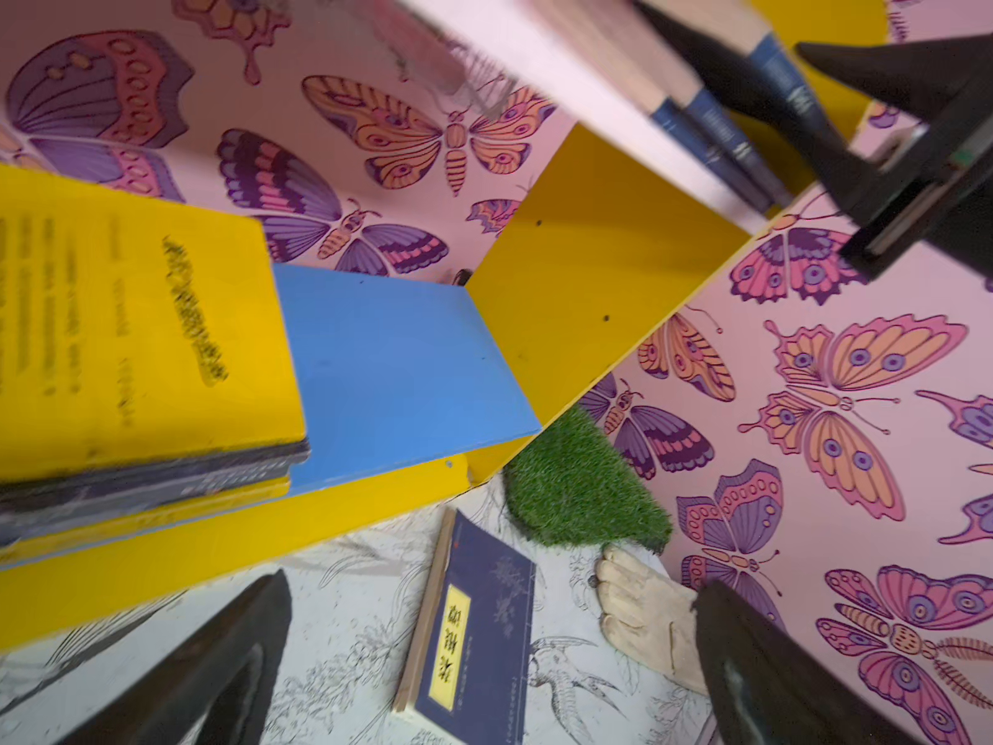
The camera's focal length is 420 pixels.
- Swinging the camera to the right, is the dark book at pixel (x=101, y=492) lost from view earlier or later than the middle of the current shot?
[A] later [B] earlier
- B
- If the gripper pushed the yellow book at pixel (x=105, y=350) sideways away from itself, which way would the yellow book at pixel (x=105, y=350) slide, left or right, from the camera's view?
[A] right [B] left
- B
- If the navy book at pixel (x=461, y=689) were knocked directly away from the dark book at pixel (x=101, y=492), would it slide toward the left or right edge of the picture?
[A] left [B] right
- B
- Starting at the middle of the photo, does the path to the yellow book at pixel (x=105, y=350) head away from or towards the left border?
[A] away from [B] towards
- B
- Suppose you skip the navy book at pixel (x=461, y=689) except when it is nearer the camera than the yellow book at pixel (x=105, y=350). Do you skip the navy book at pixel (x=461, y=689)?
[A] no [B] yes
- B
- Which would a tape measure from the camera show a bigger reading for, the navy book at pixel (x=461, y=689) or the yellow book at pixel (x=105, y=350)?
[A] the yellow book [B] the navy book
- B
